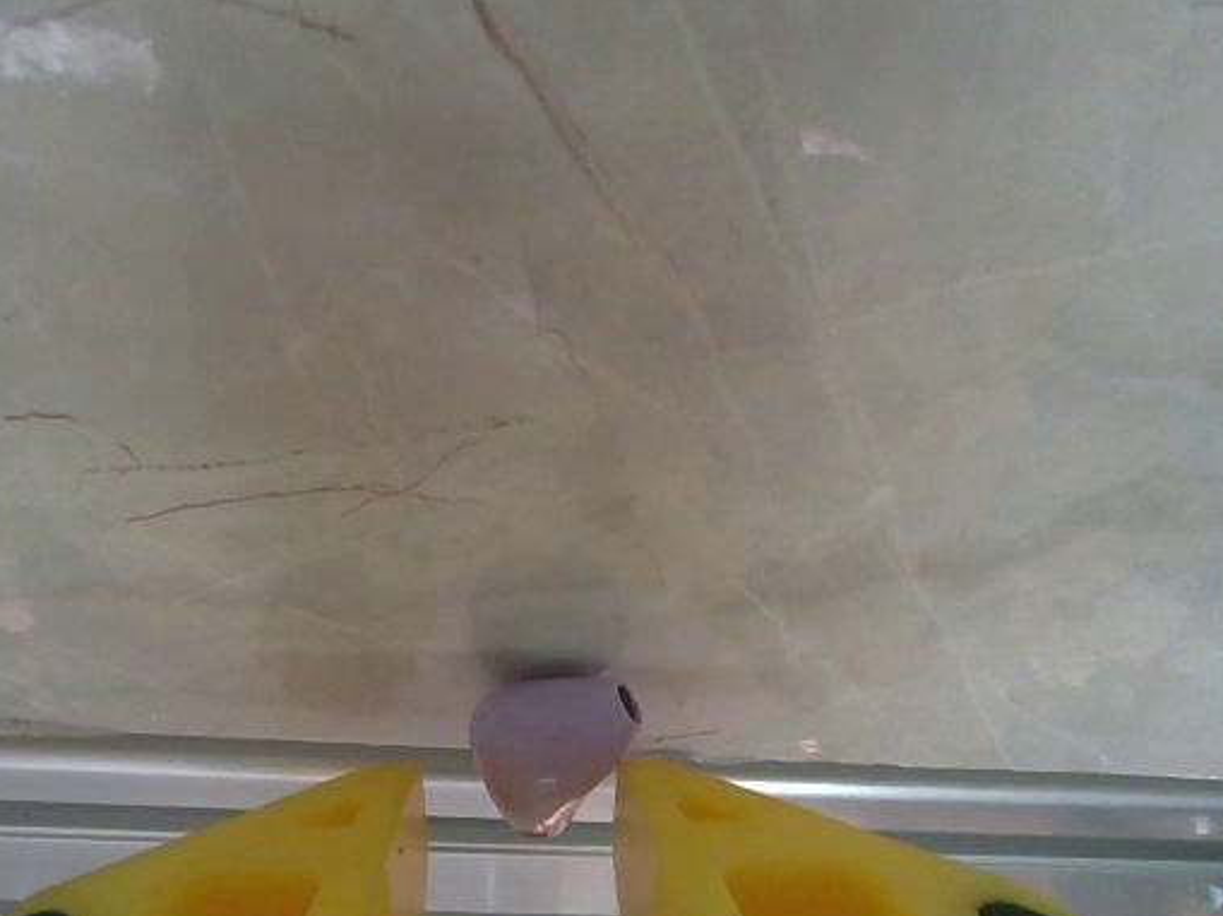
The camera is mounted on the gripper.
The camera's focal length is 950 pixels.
(1) Is the width of the earbud above 3cm? (yes/no)
Solution: no
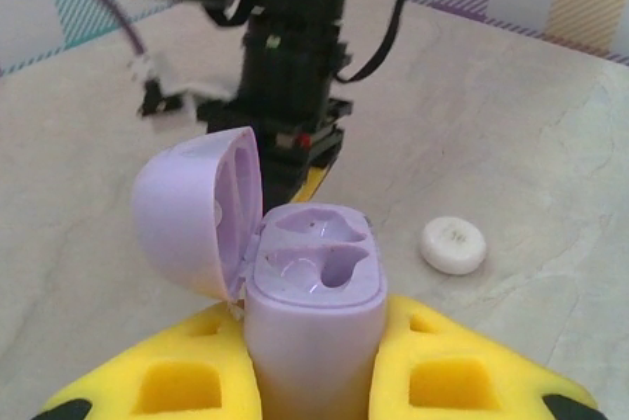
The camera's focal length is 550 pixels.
(2) Is the width of the small white disc at pixel (452, 243) above 10cm? (yes/no)
Solution: no
